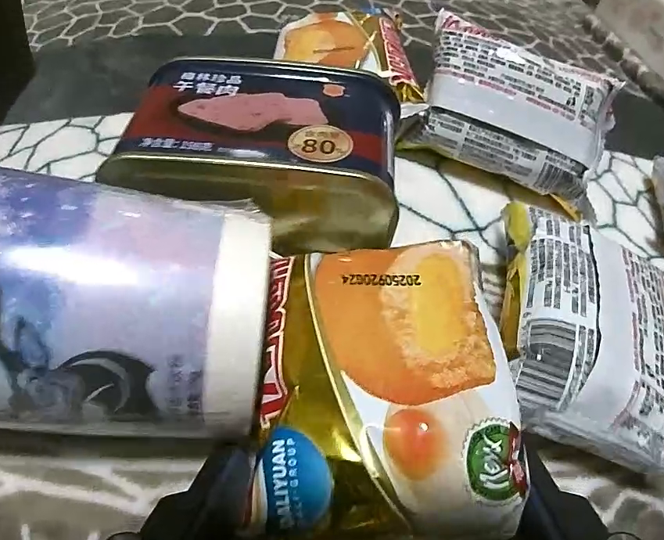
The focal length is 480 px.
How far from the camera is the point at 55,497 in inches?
4.17

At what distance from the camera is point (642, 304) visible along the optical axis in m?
0.128

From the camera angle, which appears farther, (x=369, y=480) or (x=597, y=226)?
(x=597, y=226)

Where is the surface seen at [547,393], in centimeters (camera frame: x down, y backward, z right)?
(3.0, -10.9, 5.4)

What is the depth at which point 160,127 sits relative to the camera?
13.5 centimetres

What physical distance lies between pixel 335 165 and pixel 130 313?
0.071 meters

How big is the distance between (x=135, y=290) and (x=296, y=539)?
6.1 centimetres

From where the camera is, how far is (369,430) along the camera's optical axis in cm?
8.9

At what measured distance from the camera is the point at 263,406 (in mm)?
98

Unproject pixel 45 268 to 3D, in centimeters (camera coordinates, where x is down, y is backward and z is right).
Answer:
(-0.2, -8.1, -5.5)

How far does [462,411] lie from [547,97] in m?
0.148

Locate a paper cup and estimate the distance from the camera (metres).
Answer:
(38, 299), 0.079 metres

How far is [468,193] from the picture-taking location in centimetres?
20.1

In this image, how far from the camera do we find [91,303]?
0.270 feet

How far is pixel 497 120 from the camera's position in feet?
0.602

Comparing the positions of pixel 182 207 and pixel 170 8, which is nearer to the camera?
pixel 182 207

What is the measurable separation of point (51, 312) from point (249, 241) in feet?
0.142

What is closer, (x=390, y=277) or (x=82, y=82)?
(x=390, y=277)

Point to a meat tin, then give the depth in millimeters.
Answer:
(257, 142), 135 millimeters
